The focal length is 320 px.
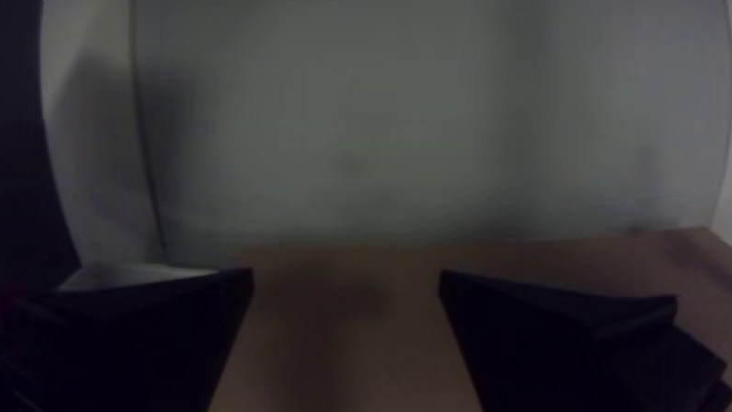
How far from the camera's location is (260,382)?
300 mm

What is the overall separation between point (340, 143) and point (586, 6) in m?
0.66

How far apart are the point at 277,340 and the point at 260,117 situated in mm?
454

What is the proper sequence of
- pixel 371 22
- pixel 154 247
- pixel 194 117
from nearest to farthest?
pixel 371 22
pixel 194 117
pixel 154 247

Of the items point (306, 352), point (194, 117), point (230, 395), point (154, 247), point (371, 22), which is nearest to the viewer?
point (230, 395)

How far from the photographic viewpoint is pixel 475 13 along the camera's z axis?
1.712 ft

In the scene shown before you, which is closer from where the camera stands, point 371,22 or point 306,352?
point 306,352

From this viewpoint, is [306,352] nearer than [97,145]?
Yes

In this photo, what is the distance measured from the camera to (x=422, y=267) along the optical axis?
517mm

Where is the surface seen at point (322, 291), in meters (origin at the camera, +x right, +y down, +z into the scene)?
(-0.063, 0.128, 0.463)

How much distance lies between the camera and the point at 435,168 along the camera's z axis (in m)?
0.65

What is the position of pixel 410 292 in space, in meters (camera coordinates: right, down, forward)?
(0.065, 0.127, 0.456)

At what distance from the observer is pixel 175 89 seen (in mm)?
608

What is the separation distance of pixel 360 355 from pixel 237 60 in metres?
0.59

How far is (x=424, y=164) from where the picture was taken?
2.116 ft

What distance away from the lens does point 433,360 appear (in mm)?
333

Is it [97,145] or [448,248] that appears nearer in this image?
[448,248]

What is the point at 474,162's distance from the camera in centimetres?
63.7

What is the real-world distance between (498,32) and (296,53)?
411mm

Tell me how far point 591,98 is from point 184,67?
3.029 feet

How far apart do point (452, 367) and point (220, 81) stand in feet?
2.19

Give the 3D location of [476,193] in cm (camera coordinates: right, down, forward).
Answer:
(23.9, -2.7, 66.2)

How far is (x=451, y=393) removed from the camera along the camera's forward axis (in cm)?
28.8
